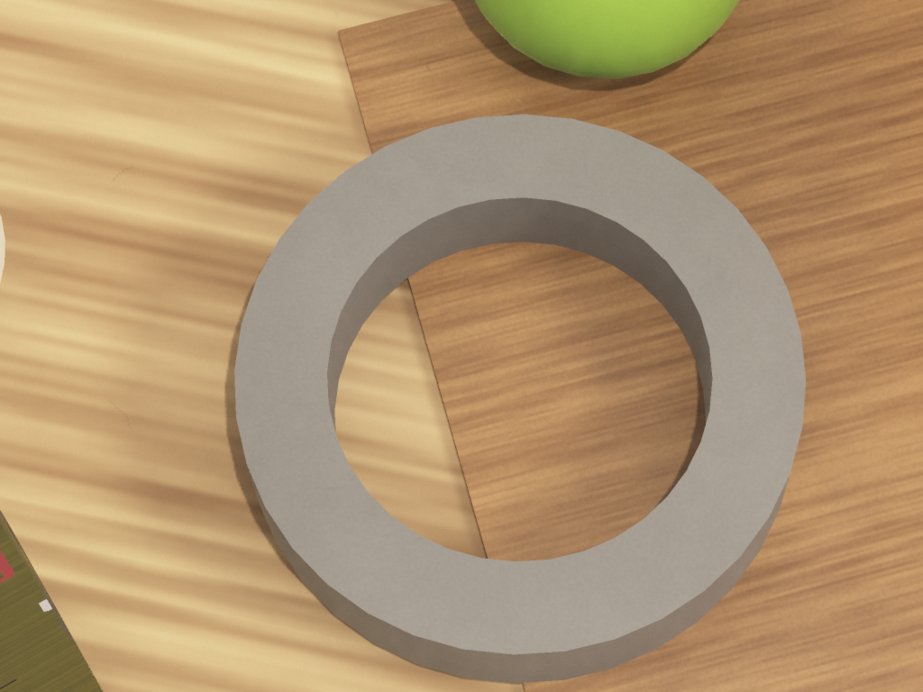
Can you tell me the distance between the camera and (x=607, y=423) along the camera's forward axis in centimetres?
59.6

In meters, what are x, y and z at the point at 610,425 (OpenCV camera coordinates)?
(0.031, 0.016, 0.595)

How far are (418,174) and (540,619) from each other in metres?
0.096

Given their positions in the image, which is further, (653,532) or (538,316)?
(538,316)

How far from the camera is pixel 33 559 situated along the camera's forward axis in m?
0.591

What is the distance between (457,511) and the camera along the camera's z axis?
593mm

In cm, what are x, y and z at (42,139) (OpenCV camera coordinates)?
(-9.0, -4.4, 62.3)

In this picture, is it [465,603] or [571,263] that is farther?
[571,263]

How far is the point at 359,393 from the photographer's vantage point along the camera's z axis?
1.974 ft

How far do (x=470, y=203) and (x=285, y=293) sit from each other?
0.137 ft

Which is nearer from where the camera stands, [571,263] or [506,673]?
[506,673]

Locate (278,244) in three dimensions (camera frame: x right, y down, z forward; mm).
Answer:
(-37, -20, 585)

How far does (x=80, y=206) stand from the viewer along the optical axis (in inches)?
24.30

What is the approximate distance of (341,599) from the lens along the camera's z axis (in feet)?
1.852

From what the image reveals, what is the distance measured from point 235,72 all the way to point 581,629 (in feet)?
0.496

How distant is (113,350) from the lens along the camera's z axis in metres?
0.606

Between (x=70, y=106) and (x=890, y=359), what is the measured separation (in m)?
0.182

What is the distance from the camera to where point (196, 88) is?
626mm

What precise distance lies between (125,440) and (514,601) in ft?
0.308

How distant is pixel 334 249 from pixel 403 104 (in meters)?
0.051

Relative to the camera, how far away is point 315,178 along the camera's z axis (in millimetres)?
618
